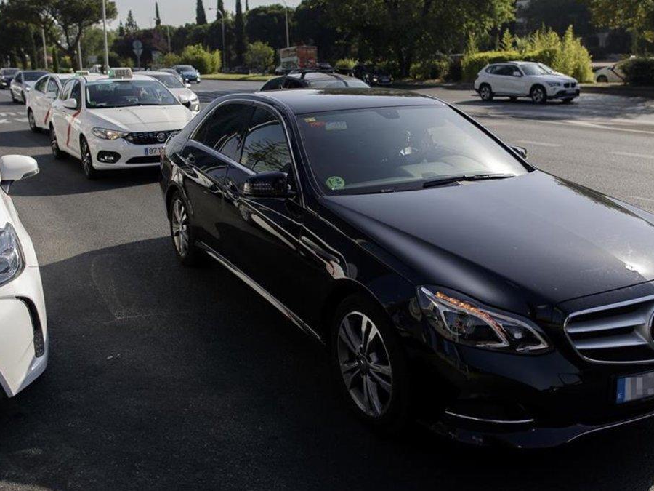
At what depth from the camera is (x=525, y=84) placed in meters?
27.6

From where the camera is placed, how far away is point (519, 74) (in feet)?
91.3

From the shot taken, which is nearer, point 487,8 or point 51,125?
point 51,125

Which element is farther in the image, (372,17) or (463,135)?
(372,17)

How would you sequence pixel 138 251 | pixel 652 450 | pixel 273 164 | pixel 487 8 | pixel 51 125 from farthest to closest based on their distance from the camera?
pixel 487 8 → pixel 51 125 → pixel 138 251 → pixel 273 164 → pixel 652 450

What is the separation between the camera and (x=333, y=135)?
4.44 metres

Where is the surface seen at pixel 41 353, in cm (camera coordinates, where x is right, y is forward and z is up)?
(-143, 358, -54)

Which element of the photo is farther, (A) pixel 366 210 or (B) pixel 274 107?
(B) pixel 274 107

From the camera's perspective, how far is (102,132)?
10.7 metres

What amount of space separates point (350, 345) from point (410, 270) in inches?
23.7

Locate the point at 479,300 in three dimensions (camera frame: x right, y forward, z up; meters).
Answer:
(0.62, 2.96, -0.22)

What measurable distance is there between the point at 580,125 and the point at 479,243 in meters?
16.6

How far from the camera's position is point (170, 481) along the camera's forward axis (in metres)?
3.10

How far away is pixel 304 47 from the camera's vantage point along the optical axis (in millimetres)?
63874

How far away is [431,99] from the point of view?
5.22 m

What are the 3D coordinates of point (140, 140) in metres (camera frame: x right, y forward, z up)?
(-2.79, 10.71, 1.58)

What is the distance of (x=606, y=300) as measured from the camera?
9.67 feet

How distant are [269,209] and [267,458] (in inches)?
61.6

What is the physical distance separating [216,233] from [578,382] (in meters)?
3.03

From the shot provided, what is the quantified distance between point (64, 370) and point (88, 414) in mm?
608

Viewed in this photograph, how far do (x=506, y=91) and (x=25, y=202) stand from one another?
73.6ft

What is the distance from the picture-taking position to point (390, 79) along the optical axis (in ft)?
133

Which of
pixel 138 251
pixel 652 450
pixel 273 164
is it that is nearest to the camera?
pixel 652 450
